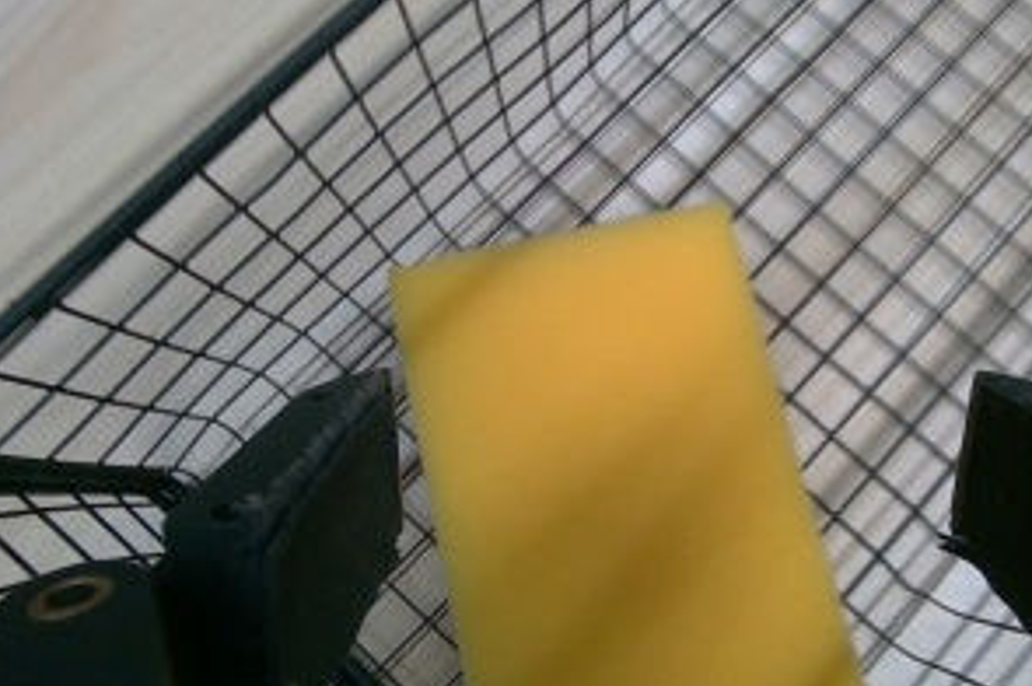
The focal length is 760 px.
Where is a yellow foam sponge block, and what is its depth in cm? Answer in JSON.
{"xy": [659, 670], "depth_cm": 13.0}
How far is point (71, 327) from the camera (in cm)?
17.2
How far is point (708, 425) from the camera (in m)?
0.14
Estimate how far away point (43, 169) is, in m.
0.18
